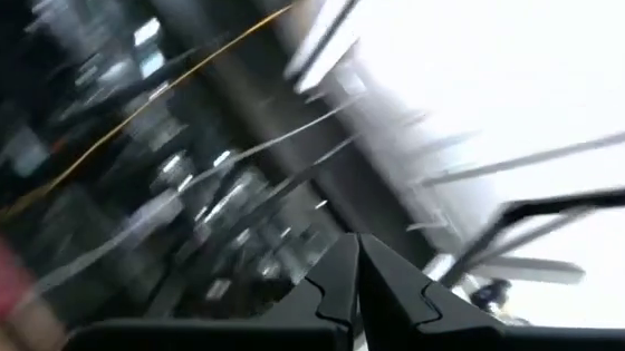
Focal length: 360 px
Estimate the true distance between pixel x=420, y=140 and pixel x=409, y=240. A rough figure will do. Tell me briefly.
They're about 124 cm apart.
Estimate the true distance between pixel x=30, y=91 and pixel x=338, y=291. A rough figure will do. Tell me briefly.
They're about 358 cm apart.
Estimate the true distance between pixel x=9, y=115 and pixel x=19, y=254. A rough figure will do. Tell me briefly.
They're about 103 cm apart.
